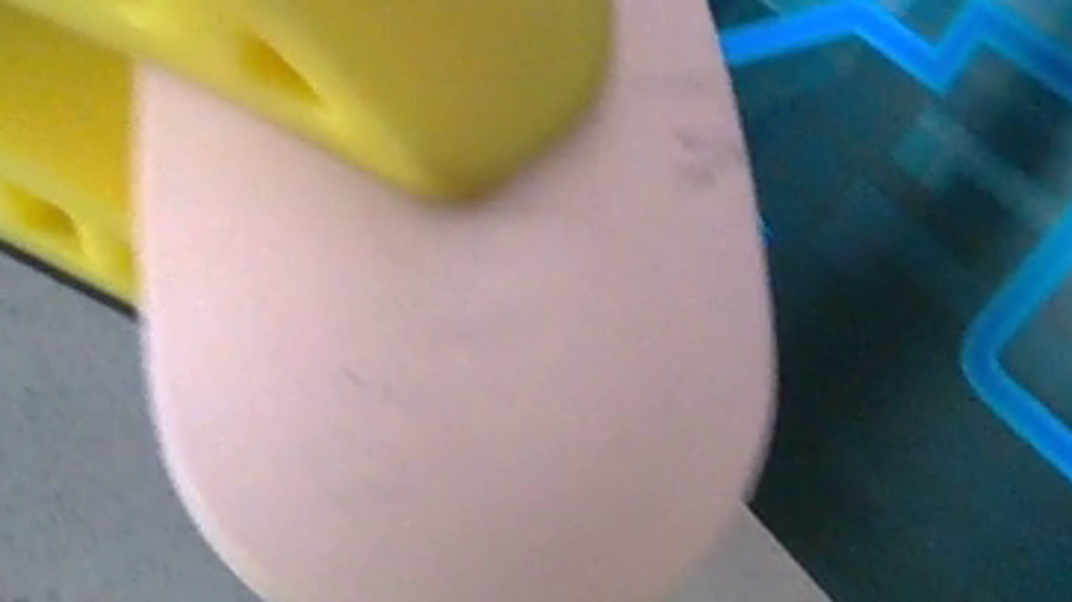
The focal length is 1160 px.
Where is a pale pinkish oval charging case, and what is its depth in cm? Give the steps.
Position in the image: (462, 432)
Edge pixels: (161, 441), (752, 194)
Apparent size = sqrt((752 - 161)^2 + (441 - 194)^2) = 641 px
Real size ≈ 4.0 cm
Depth = focal length * real size / apparent size = 1160 * 4.0 / 641 = 7.2 cm
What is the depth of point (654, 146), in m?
0.07
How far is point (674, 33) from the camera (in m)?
0.08
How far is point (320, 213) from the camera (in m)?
0.07
